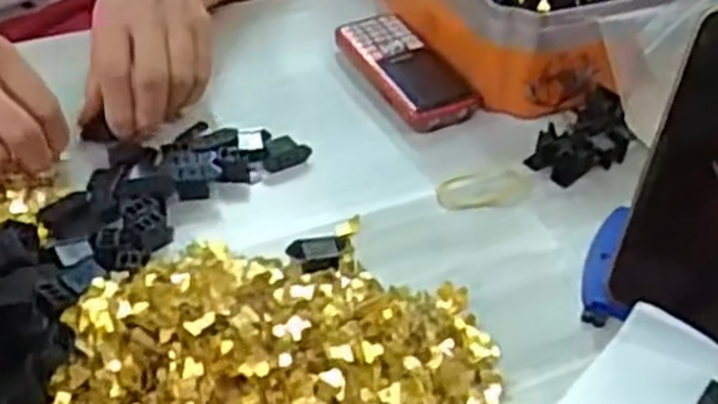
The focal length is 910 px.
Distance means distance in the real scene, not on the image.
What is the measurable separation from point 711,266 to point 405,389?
0.167 metres

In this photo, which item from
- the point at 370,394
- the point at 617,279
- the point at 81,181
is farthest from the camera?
the point at 81,181

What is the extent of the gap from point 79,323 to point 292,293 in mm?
104

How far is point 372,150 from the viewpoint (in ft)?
1.912

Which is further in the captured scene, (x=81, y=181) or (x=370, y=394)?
(x=81, y=181)

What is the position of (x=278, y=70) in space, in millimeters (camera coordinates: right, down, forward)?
(-57, -93, 642)

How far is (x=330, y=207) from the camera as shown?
0.544 m

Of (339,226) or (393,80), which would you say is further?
(393,80)

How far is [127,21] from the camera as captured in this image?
554 millimetres

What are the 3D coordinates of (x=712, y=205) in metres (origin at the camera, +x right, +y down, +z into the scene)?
(0.173, 0.002, 0.449)

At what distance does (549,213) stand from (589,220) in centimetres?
2.3

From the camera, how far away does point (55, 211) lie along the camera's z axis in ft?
1.673

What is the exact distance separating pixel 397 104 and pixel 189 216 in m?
0.167

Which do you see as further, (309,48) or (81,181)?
(309,48)

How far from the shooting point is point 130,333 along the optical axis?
16.67 inches

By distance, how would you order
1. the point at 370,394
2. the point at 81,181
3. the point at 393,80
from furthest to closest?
the point at 393,80, the point at 81,181, the point at 370,394

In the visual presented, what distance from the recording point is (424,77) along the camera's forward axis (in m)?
0.632

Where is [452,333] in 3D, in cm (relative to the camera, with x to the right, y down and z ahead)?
(4.7, 6.6, 46.3)

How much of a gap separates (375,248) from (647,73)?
198 mm

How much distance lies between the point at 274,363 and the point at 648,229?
202 millimetres

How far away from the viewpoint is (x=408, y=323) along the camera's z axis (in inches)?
17.08

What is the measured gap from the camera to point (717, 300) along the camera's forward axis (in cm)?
45.4

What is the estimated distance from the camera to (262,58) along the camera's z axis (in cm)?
65.1
